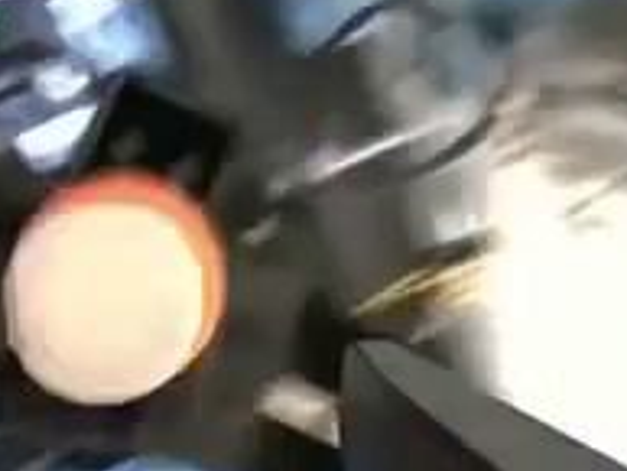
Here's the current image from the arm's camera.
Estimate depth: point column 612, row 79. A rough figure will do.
Close to 328 centimetres.
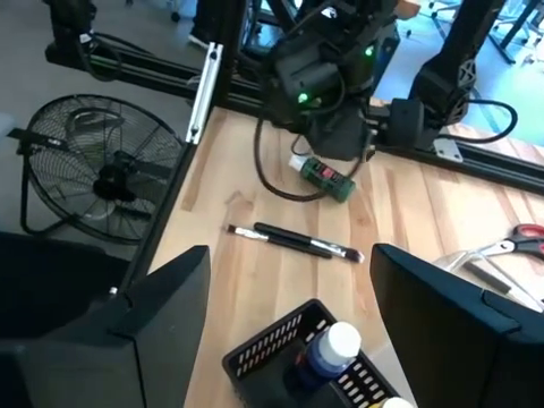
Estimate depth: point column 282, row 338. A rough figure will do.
Close to 35 centimetres.
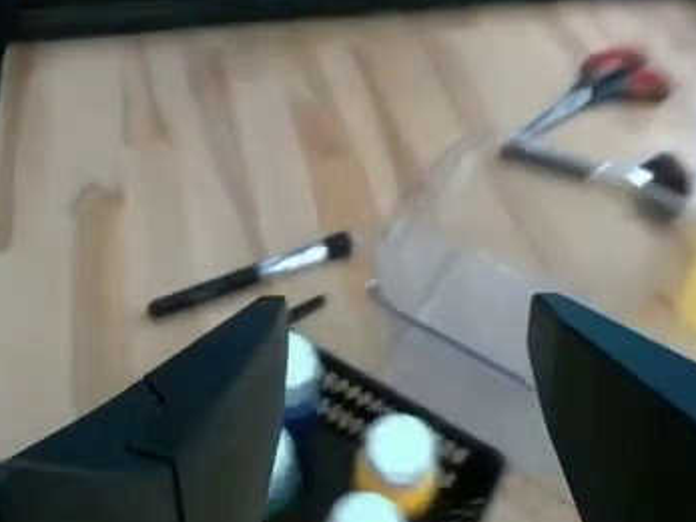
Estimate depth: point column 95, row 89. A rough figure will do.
Close to 54 centimetres.
